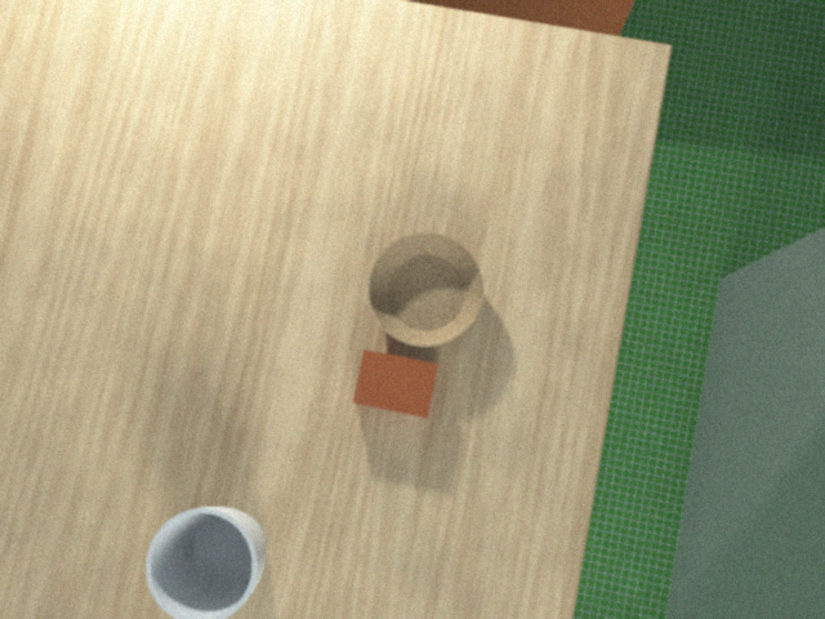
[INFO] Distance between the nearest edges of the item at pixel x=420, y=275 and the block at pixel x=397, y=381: 1.1 cm
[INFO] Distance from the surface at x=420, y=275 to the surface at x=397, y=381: 9.5 cm
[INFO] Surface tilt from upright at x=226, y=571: 90°
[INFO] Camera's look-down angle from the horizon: 82°
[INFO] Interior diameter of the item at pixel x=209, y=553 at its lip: 7.6 cm
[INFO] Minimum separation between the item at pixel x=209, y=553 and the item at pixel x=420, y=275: 18.3 cm
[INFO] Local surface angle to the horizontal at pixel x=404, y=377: 0°
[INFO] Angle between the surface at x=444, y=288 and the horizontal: 0°
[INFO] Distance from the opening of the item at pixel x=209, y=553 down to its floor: 7.0 cm
